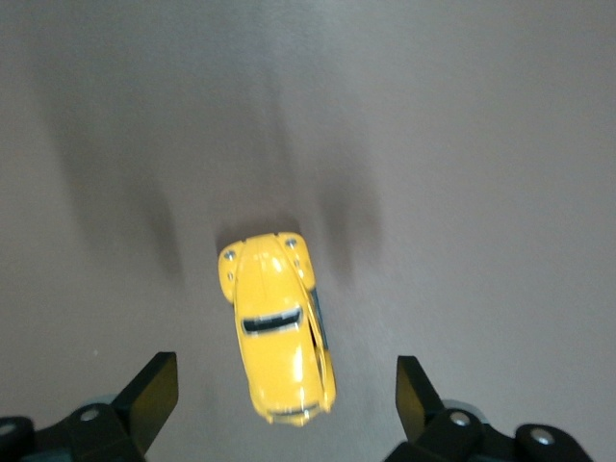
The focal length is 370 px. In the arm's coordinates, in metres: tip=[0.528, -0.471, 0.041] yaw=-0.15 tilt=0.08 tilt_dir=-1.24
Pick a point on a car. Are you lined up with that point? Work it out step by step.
Car: at (278, 326)
Spot straight below the gripper: (287, 372)
Offset right in the image: about -0.004 m
Offset up in the image: about 0.022 m
Image right, in the arm's axes = (cos(yaw), sin(yaw)) = (cos(-0.15), sin(-0.15)) = (0.989, -0.149)
Image up, in the arm's axes = (-sin(yaw), cos(yaw)) = (0.149, 0.989)
Move = offset right * image right + offset up * image up = -0.004 * (0.989, -0.149) + 0.022 * (0.149, 0.989) = (-0.001, 0.022) m
New position = tip + move = (0.528, -0.471) + (-0.001, 0.022) = (0.527, -0.449) m
Length of the move = sqrt((-0.001)^2 + 0.022^2) = 0.022 m
Lined up (within 0.02 m)? 0.022 >= 0.02, so no
